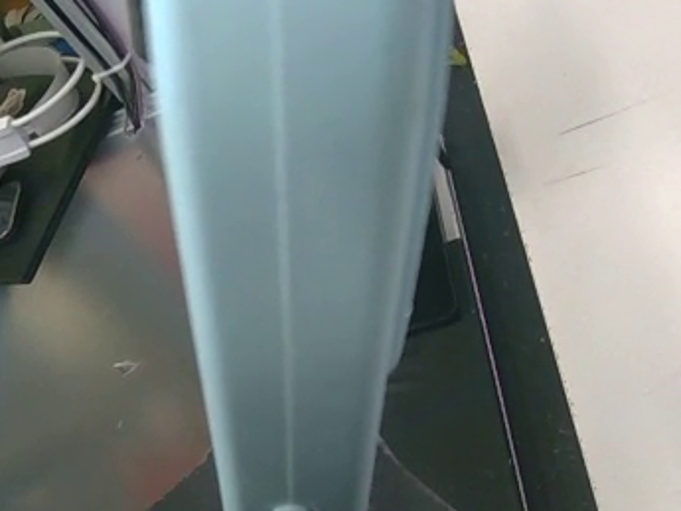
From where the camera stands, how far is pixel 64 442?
58.4cm

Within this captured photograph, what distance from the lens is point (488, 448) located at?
17.16 inches

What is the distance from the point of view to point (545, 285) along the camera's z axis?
1.594 feet

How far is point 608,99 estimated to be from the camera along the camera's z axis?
55.2 cm

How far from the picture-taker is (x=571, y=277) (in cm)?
48.2

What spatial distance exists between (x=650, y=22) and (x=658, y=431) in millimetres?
316

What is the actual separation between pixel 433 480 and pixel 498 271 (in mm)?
146

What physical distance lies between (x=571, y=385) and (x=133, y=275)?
391 millimetres

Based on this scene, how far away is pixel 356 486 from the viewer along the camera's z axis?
0.067m

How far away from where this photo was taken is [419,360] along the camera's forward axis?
1.602ft

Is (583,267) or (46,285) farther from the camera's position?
(46,285)

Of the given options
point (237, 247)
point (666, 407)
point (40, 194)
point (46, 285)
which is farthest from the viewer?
point (40, 194)

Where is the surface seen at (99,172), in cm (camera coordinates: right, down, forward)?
(-24.5, -8.3, 78.4)

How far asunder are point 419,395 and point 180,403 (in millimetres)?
188

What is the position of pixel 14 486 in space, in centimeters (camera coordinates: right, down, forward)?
(-25.6, 18.1, 57.9)

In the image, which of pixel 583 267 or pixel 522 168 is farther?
pixel 522 168

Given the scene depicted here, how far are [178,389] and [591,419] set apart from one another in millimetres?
296

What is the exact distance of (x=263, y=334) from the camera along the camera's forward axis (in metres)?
0.054

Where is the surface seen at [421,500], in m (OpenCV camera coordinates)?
(0.010, 0.030, 0.093)

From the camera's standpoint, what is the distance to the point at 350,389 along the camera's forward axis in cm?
5.8

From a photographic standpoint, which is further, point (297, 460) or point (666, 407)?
point (666, 407)

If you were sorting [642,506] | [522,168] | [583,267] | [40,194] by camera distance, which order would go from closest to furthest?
[642,506]
[583,267]
[522,168]
[40,194]

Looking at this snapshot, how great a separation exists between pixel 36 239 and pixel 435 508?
27.80 inches
